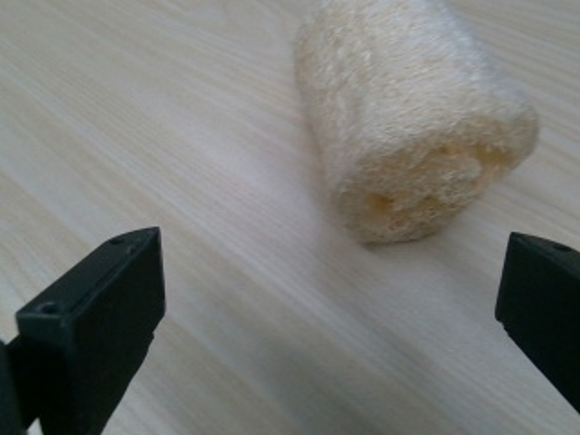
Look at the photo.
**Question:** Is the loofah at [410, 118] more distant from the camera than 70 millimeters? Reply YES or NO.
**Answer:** YES.

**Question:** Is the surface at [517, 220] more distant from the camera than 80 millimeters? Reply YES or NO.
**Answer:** YES.

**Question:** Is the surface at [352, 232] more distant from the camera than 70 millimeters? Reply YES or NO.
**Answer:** YES.

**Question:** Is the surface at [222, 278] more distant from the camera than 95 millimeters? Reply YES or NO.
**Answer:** YES.

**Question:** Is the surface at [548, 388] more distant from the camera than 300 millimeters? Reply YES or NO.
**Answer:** NO.

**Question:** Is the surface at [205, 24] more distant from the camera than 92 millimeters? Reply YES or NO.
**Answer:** YES.

